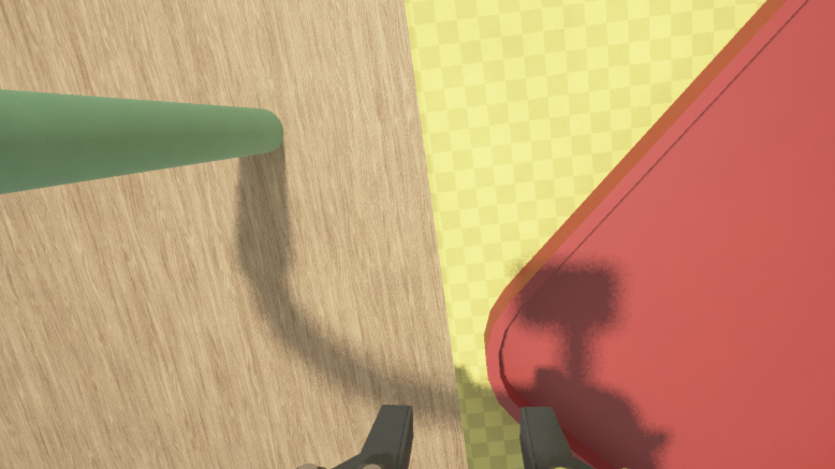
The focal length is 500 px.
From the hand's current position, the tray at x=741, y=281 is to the right.
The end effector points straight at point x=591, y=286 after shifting 2.3 inches right and 0.5 inches up.
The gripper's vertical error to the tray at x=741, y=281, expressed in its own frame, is 0.6 inches up.
